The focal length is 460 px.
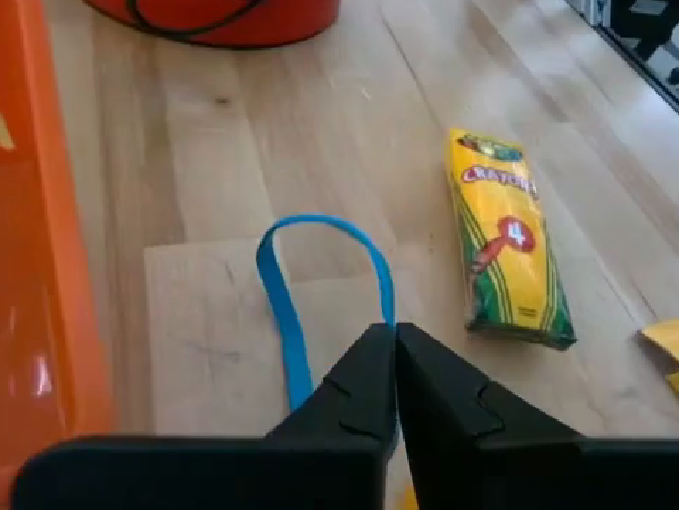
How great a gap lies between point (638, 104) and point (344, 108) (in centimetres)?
20.2

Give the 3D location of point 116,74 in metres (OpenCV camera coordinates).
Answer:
(-0.093, -0.075, 0.193)

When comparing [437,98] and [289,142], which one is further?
[437,98]

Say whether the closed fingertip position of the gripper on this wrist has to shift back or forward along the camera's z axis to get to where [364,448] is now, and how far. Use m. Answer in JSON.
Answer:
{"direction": "back", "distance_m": 0.074}

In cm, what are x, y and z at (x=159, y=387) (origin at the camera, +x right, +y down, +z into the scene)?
(-4.8, 3.5, 12.3)

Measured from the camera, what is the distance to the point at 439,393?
0.234ft

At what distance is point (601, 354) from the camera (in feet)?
0.527

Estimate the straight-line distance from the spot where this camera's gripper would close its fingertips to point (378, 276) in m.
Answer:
0.052

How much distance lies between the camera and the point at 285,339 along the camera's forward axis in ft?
0.455

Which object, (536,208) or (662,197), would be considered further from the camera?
(662,197)

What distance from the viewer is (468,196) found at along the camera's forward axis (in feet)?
0.549

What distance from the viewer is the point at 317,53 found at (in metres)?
0.235

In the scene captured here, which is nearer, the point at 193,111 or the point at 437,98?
the point at 193,111

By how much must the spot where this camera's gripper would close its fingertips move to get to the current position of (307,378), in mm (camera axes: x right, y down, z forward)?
(-22, 16, 23)

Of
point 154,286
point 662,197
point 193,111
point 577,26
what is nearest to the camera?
point 154,286

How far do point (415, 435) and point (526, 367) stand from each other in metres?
0.081

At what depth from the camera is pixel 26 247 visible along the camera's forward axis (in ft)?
0.450

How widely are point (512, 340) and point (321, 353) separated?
0.067m

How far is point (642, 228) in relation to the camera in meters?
0.209

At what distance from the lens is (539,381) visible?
14.9cm

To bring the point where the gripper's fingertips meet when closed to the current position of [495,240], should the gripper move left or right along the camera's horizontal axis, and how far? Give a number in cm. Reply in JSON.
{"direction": "right", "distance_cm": 3.9}

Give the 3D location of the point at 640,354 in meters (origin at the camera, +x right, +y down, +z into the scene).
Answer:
(0.111, 0.037, 0.164)

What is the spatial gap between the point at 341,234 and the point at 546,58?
8.56 inches

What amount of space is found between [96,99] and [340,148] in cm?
9.8

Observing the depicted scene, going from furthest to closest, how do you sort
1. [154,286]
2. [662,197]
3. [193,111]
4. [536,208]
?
[662,197]
[193,111]
[536,208]
[154,286]

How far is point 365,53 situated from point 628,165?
0.153m

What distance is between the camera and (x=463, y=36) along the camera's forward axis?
0.284 metres
